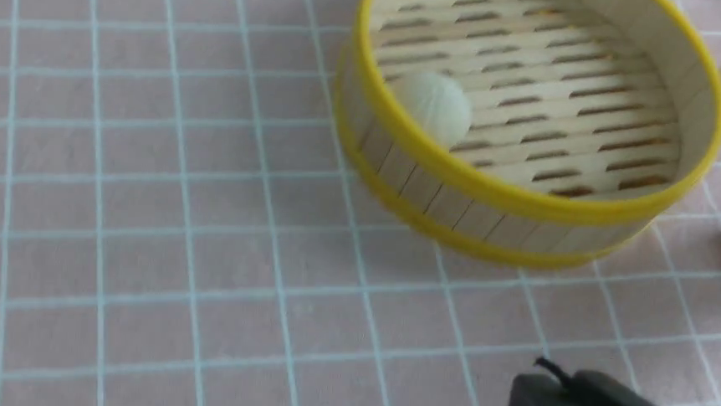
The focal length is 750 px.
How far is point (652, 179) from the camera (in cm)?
44.8
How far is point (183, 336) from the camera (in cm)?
39.2
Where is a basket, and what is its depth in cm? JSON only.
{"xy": [513, 11], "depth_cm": 50.2}
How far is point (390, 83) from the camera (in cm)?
45.8
